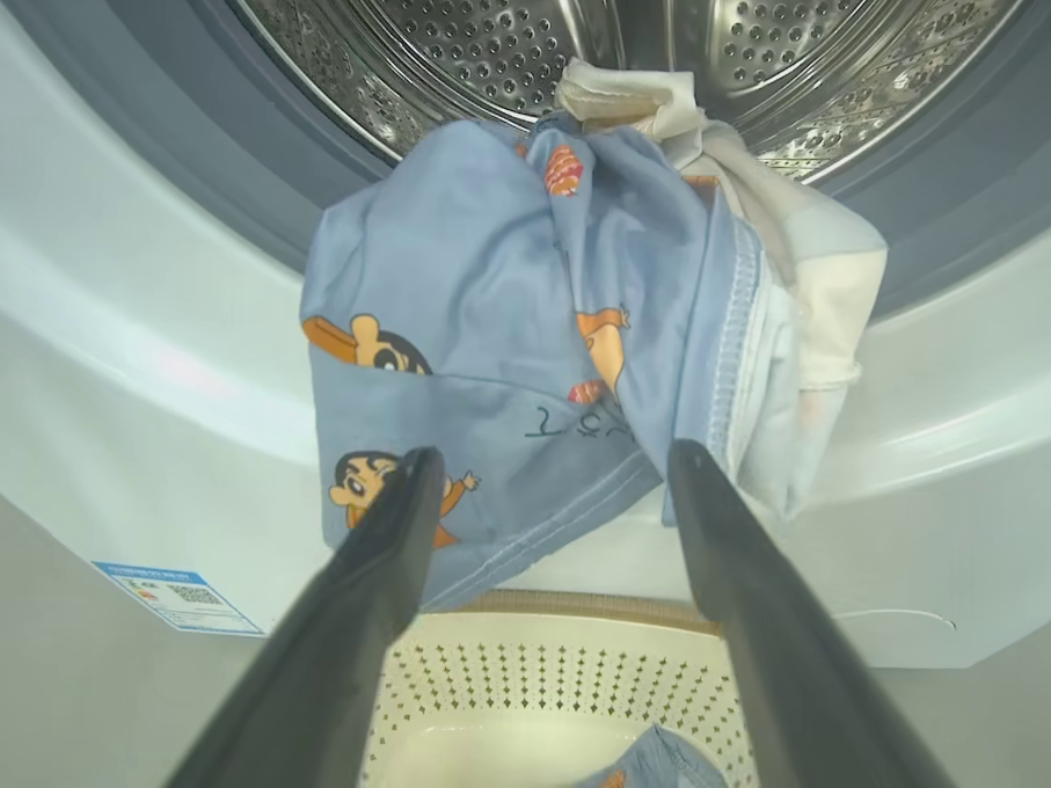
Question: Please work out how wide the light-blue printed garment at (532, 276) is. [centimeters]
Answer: 15.1 centimetres

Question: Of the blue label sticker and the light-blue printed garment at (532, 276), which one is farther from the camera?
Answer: the blue label sticker

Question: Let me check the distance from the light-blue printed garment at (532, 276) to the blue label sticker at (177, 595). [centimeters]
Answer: 34.9 centimetres

